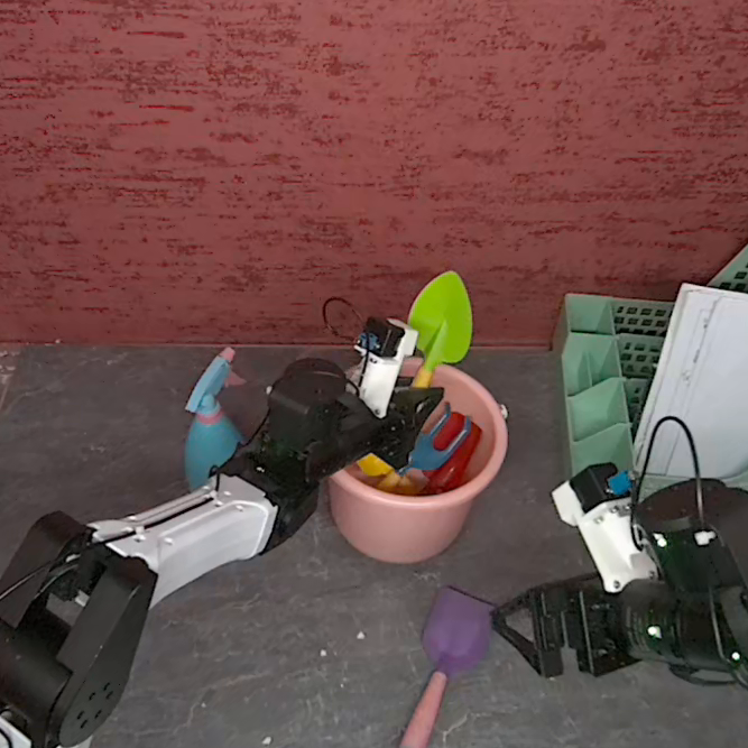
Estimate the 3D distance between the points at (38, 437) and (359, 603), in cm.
50.7
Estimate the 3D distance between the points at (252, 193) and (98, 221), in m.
0.216
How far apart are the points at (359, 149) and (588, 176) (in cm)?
29.7
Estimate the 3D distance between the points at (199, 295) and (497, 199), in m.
0.441
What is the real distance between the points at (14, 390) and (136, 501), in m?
0.291
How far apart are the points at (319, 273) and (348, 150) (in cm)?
20.0
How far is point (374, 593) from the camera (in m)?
0.986
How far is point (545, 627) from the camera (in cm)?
58.4
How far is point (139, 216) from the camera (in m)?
1.085
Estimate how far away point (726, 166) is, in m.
1.025
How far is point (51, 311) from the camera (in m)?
1.211
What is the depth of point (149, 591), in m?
0.520
